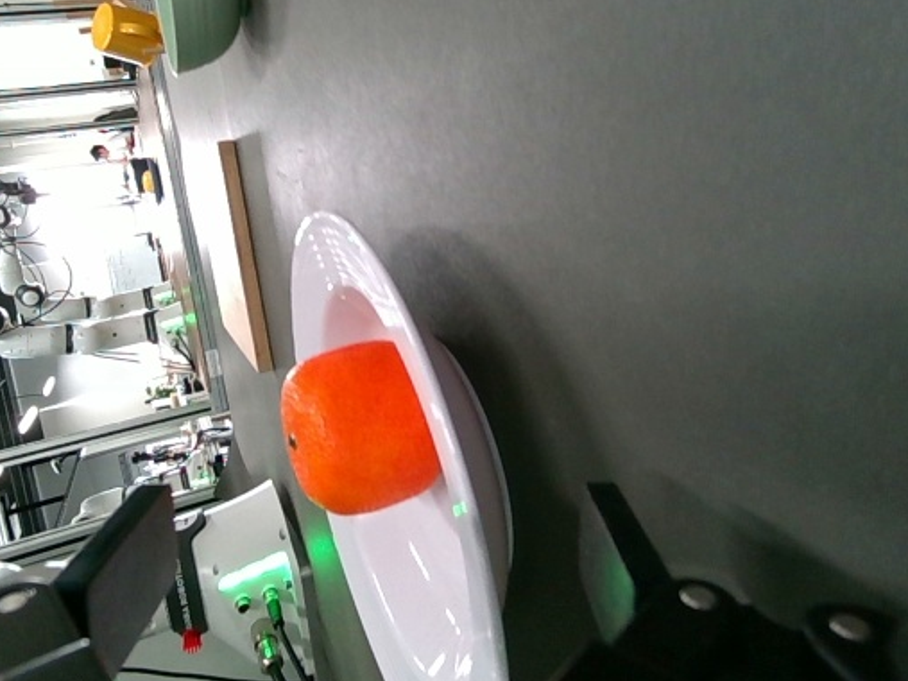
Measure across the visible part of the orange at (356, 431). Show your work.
Real size ≈ 6.3 cm
Opposite edges: (330, 352), (382, 508)
Size in pixels = √((382 − 330)² + (508 − 352)²) = 164 px
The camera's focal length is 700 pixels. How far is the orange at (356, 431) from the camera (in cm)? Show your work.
Depth = focal length × real size / size in pixels = 700 × 6.3 / 164 = 26.9 cm
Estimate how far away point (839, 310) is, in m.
0.111
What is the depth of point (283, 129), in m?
0.467
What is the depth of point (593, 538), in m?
0.136
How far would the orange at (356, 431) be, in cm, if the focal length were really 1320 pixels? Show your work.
Depth = focal length × real size / size in pixels = 1320 × 6.3 / 164 = 50.7 cm
